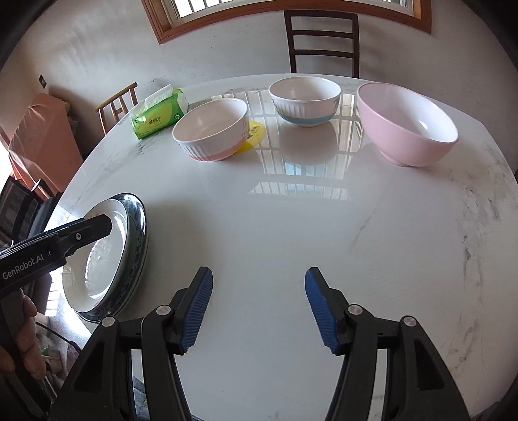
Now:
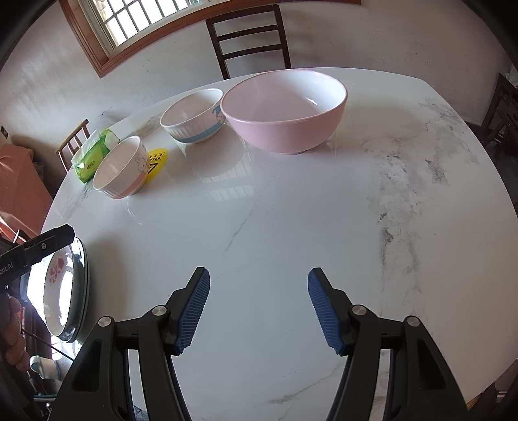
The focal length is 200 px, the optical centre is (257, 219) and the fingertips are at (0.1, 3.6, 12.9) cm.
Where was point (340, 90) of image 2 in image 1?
[452, 126]
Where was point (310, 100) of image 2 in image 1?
[422, 123]
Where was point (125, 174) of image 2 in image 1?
[227, 134]
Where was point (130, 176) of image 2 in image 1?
[231, 138]
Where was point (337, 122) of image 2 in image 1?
[446, 153]
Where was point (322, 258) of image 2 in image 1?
[431, 265]
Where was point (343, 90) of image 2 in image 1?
[454, 127]
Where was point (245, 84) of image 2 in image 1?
[376, 87]
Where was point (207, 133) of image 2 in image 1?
[318, 121]
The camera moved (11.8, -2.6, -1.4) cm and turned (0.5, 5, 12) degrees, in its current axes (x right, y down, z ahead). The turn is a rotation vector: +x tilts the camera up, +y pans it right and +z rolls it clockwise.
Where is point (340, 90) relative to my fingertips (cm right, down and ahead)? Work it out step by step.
Match in image 1: (452, 126)
Lens distortion: too large to triangulate
Estimated depth ≈ 18.4 cm
Right of the camera ≈ 9.7 cm
Down from the camera ≈ -15.2 cm
From the fingertips = (right, down, depth) - fingertips = (9.7, -15.2, 18.4) - (0.1, 3.6, 12.9) = (9.6, -18.8, 5.5) cm
If I closed now, would that point be between the fingertips? no
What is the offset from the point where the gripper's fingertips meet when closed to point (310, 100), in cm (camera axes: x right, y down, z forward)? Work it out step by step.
Match in image 1: (422, 123)
Lens distortion: too large to triangulate
Estimated depth ≈ 23.4 cm
Right of the camera ≈ 7.3 cm
Down from the camera ≈ -16.5 cm
From the fingertips = (right, down, depth) - fingertips = (7.3, -16.5, 23.4) - (0.1, 3.6, 12.9) = (7.2, -20.1, 10.5) cm
If I closed now, would that point be between the fingertips? no
